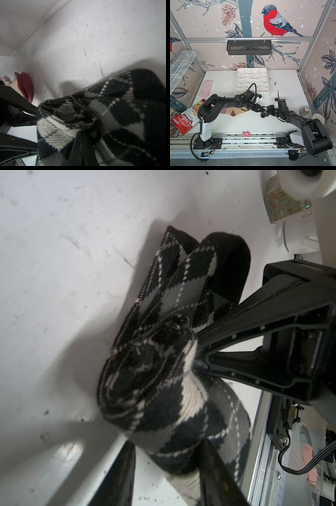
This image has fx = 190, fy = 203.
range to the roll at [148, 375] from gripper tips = 1.5 inches.
